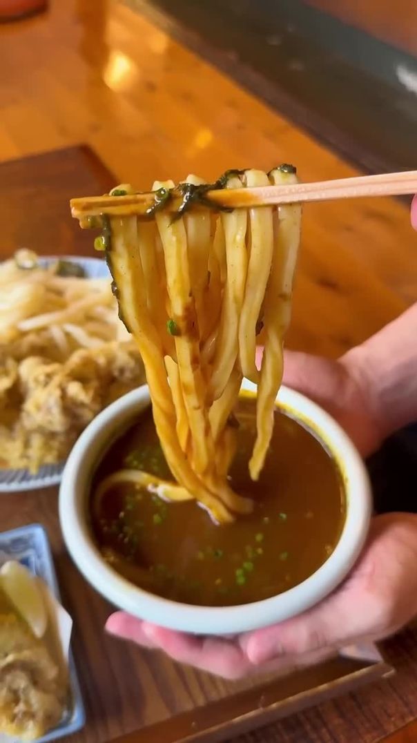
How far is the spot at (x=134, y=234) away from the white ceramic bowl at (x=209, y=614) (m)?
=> 0.152
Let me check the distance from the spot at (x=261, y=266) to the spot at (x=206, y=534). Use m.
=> 0.125
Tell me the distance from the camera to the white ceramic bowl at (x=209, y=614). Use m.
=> 0.439
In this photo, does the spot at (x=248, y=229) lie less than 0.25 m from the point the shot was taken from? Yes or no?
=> no
